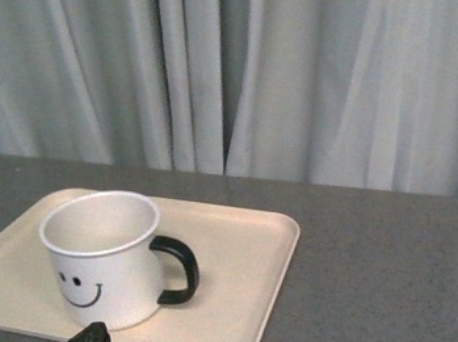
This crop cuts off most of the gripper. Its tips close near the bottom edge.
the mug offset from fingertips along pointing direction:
25 centimeters.
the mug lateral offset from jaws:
Left: 14 centimeters.
